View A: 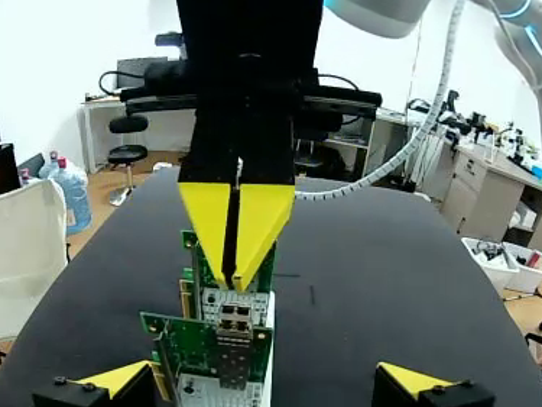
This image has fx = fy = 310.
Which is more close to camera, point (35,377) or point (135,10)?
point (35,377)

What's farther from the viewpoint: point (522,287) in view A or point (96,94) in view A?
point (96,94) in view A

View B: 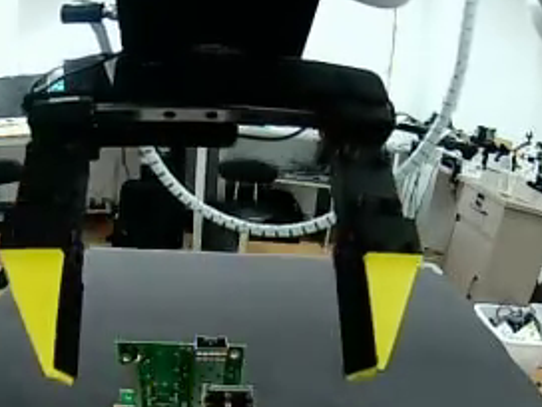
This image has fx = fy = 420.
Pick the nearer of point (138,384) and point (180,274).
point (138,384)

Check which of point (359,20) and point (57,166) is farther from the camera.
point (359,20)

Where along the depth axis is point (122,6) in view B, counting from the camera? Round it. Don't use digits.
thirteen centimetres

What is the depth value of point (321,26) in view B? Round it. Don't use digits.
two hundred eighty-four centimetres

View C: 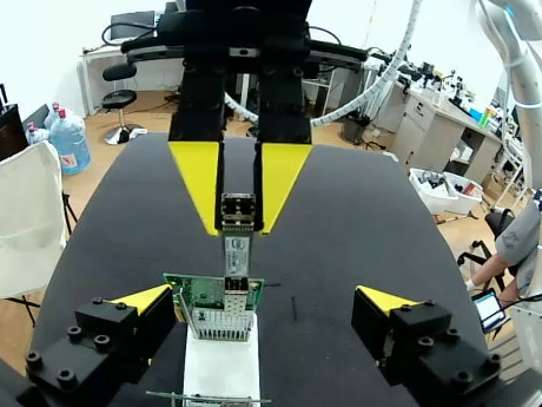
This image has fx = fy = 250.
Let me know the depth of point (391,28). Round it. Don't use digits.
two hundred eight centimetres

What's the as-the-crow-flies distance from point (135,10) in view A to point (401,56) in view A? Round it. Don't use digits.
two hundred seventy-three centimetres

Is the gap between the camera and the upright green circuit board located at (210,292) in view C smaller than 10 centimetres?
no

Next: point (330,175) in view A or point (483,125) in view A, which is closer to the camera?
point (483,125) in view A

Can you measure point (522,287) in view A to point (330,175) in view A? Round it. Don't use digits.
one hundred ninety-two centimetres

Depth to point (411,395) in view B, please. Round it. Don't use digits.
thirty-nine centimetres

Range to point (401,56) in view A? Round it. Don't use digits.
two hundred fifty-eight centimetres

